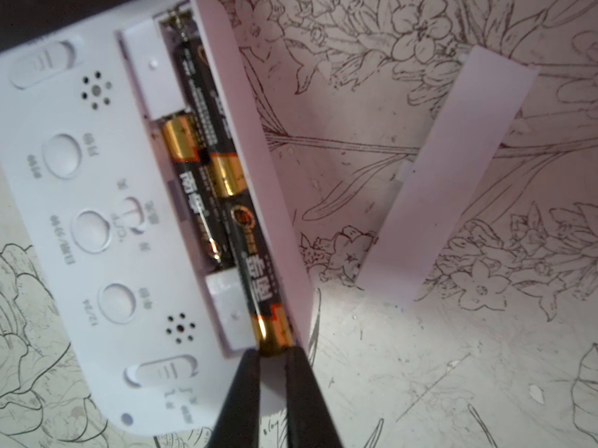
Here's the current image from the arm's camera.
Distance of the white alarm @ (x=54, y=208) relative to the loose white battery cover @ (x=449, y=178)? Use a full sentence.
In the real scene, the loose white battery cover and the white alarm are separated by 13.7cm, point to point.
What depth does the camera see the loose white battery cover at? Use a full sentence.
The scene depth at the loose white battery cover is 12.5cm.
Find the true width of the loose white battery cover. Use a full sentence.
Side to side, the width of the loose white battery cover is about 2.5cm.
